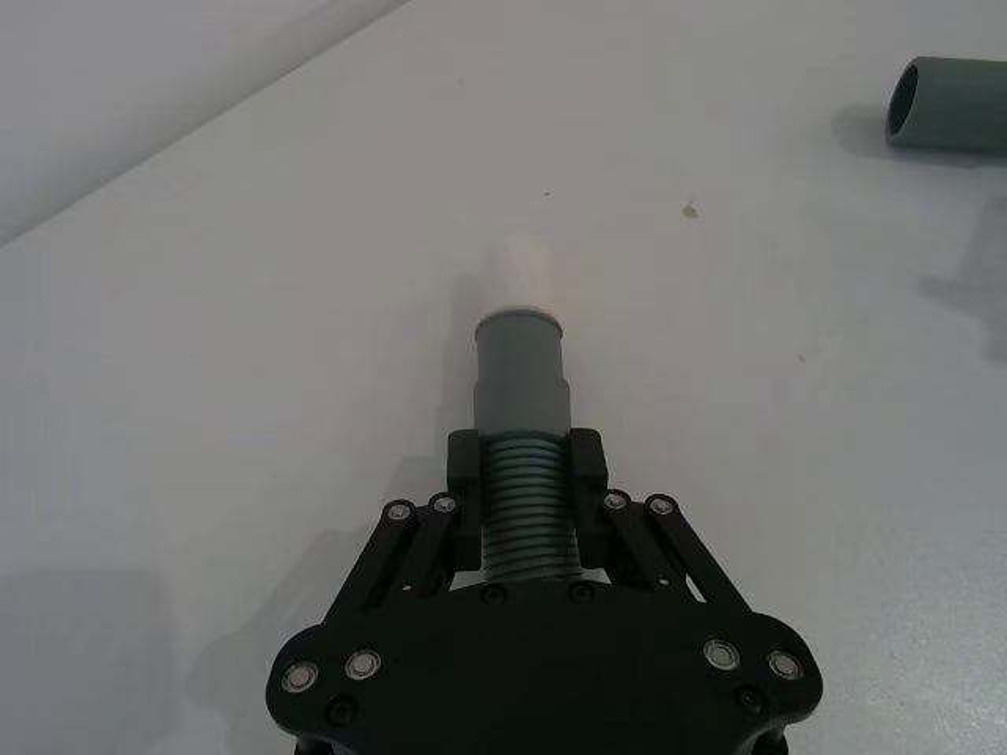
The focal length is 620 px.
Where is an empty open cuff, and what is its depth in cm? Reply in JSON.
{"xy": [944, 106], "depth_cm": 20.9}
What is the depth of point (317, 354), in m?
0.21
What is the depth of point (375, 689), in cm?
8.9
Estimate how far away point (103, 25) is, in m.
0.24
